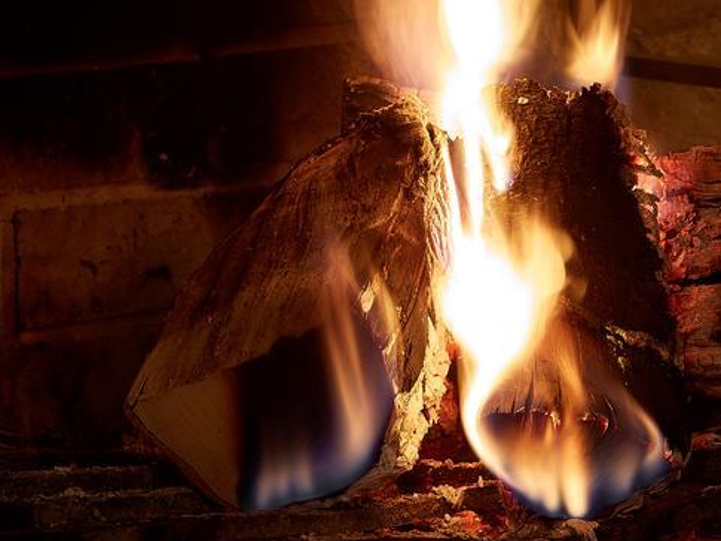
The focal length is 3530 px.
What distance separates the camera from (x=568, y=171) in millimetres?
6078

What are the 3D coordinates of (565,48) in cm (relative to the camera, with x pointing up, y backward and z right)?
(49, -775, 45)

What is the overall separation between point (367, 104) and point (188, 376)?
1.02 meters

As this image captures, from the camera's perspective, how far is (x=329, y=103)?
7.24 metres

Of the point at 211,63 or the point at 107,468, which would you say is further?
the point at 211,63

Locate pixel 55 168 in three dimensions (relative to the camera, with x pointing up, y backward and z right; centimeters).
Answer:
(20, -680, -59)

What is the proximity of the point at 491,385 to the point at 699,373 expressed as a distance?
85cm

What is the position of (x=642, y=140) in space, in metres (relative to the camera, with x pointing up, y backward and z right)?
(0.24, -6.48, 0.52)

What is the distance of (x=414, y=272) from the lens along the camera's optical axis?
571cm

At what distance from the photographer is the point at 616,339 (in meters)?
5.73

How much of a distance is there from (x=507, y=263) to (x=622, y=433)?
0.50m

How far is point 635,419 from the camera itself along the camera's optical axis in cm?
559

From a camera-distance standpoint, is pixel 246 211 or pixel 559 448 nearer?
pixel 559 448

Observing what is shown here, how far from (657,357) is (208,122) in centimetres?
156

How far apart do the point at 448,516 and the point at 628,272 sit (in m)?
0.57

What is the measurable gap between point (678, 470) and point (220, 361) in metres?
0.77

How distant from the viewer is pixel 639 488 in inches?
221

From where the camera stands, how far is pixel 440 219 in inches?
235

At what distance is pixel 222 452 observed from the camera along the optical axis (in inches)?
216

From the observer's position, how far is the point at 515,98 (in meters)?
6.29

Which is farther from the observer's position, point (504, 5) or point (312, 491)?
point (504, 5)
